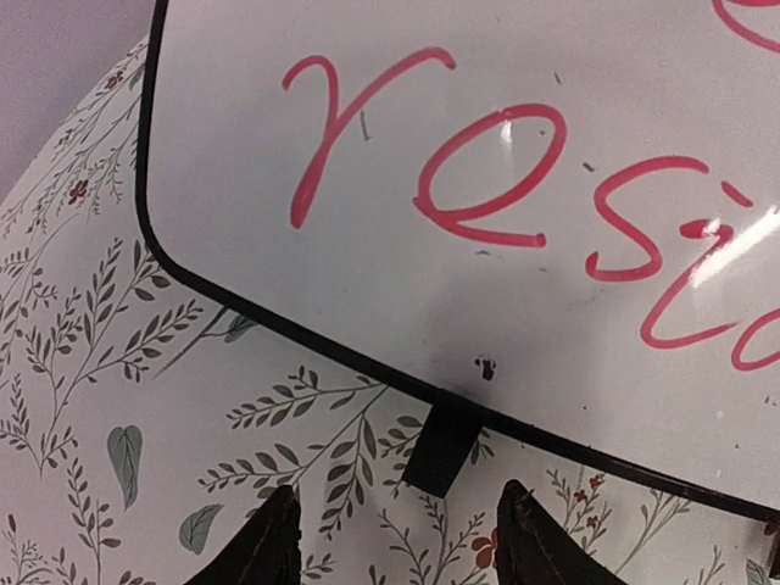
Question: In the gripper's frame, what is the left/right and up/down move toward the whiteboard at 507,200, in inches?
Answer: 0.9 inches right and 2.7 inches up.

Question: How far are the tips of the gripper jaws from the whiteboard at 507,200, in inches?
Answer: 3.0 inches.

